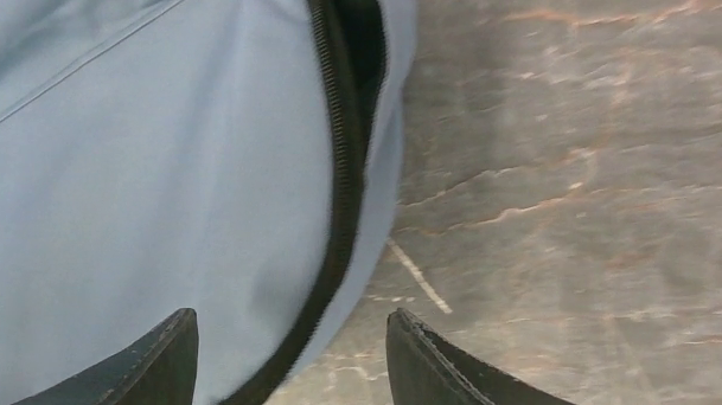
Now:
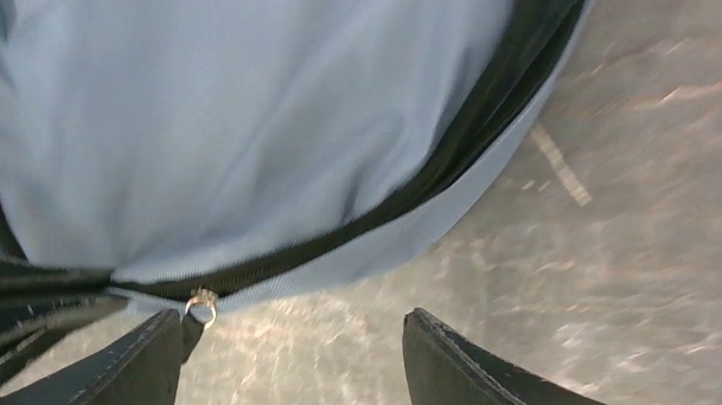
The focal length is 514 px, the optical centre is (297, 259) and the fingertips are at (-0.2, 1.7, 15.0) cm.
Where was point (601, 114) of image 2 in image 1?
[448, 233]
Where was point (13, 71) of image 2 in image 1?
out of view
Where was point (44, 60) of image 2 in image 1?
out of view
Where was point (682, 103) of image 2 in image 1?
[514, 221]
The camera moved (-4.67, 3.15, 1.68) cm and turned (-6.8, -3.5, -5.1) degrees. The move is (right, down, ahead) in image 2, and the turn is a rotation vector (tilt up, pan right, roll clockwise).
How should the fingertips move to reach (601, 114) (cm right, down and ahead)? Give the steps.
In image 1: (448, 233)
Lens distortion: small
Without the rotation = (448, 233) rotated by (6.8, 3.5, 5.1) degrees = (489, 186)
Shift in x = 489 - 601 = -112 px
Pixels from centre = 489 - 297 = 192 px
Depth = (focal length * move right - pixels from centre * move ahead) / shift = (514 * (-4.67) - 192 * 1.68) / (-112) = (-2400.38 - 322.56) / (-112) = -2722.94 / (-112) = 24.3 cm
Right of the camera ≈ 14.5 cm
Down from the camera ≈ -7.0 cm
From the fingertips = (right, down, depth) - fingertips = (14.5, -7.0, 24.3) - (-0.2, 1.7, 15.0) = (14.7, -8.7, 9.3) cm
Between the fingers? no
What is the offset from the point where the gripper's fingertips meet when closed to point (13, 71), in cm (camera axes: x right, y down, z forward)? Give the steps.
In image 1: out of view, so can't triangulate
Depth ≈ 26.7 cm
Right of the camera ≈ -14.9 cm
Down from the camera ≈ -9.9 cm
From the fingertips = (right, down, depth) - fingertips = (-14.9, -9.9, 26.7) - (-0.2, 1.7, 15.0) = (-14.7, -11.6, 11.7) cm
Between the fingers? no
